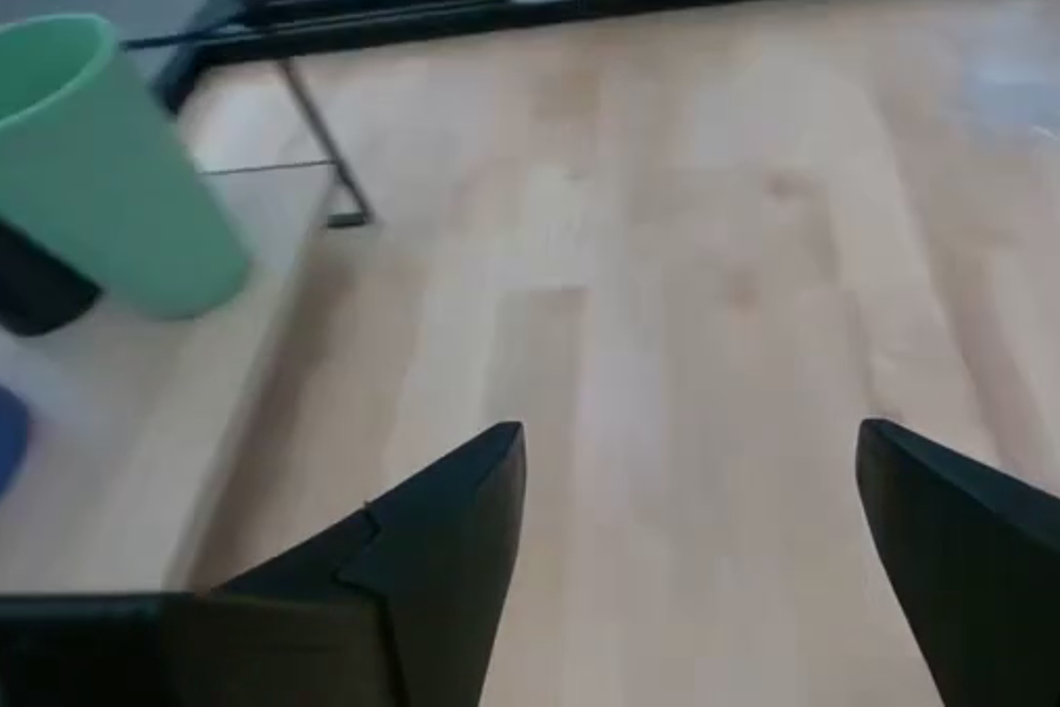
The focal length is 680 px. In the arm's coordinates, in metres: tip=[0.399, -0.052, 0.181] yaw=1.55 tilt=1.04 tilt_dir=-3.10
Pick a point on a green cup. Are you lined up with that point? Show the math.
Green cup: pixel (78, 172)
Going straight down, the gripper lands at: (713, 701)
Gap right in the image: about -0.229 m
Gap up in the image: about 0.159 m
Image right, in the arm's axes = (cos(yaw), sin(yaw)) = (cos(1.55), sin(1.55)) = (0.021, 1.000)
Image up, in the arm's axes = (-sin(yaw), cos(yaw)) = (-1.000, 0.021)
Move = gap right * image right + gap up * image up = -0.229 * (0.021, 1.000) + 0.159 * (-1.000, 0.021) = (-0.164, -0.226) m
New position = tip + move = (0.399, -0.052) + (-0.164, -0.226) = (0.235, -0.278) m
Length of the move = sqrt((-0.164)^2 + (-0.226)^2) = 0.279 m
Lined up (within 0.02 m)? 0.279 >= 0.02, so no
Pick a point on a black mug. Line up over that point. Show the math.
Black mug: pixel (23, 288)
Going straight down, the gripper lands at: (713, 701)
Gap right in the image: about -0.320 m
Gap up in the image: about 0.171 m
Image right, in the arm's axes = (cos(yaw), sin(yaw)) = (cos(1.55), sin(1.55)) = (0.021, 1.000)
Image up, in the arm's axes = (-sin(yaw), cos(yaw)) = (-1.000, 0.021)
Move = gap right * image right + gap up * image up = -0.320 * (0.021, 1.000) + 0.171 * (-1.000, 0.021) = (-0.178, -0.316) m
New position = tip + move = (0.399, -0.052) + (-0.178, -0.316) = (0.221, -0.368) m
Length of the move = sqrt((-0.178)^2 + (-0.316)^2) = 0.363 m
Already lined up (within 0.02 m)? 0.363 >= 0.02, so no
